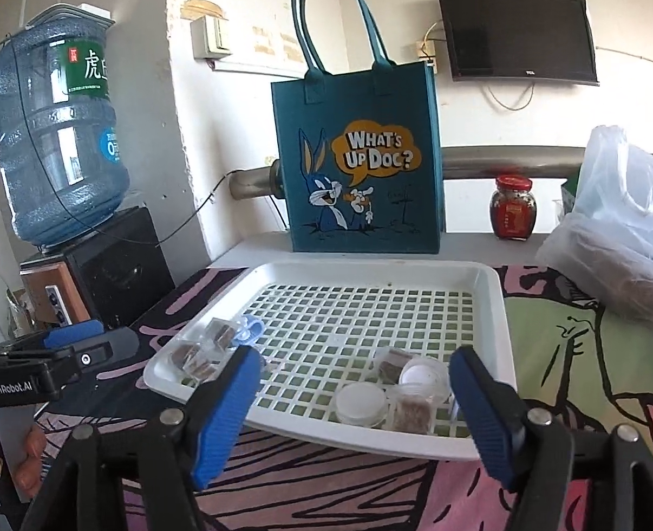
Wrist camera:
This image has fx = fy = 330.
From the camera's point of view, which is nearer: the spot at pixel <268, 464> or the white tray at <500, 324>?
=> the spot at pixel <268, 464>
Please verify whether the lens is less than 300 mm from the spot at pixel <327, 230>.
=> no
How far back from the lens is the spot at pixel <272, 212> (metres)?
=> 0.842 m
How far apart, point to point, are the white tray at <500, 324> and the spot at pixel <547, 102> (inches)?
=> 60.3 in
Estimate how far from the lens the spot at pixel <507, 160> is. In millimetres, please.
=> 493 mm
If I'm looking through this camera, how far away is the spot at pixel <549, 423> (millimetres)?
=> 63 mm
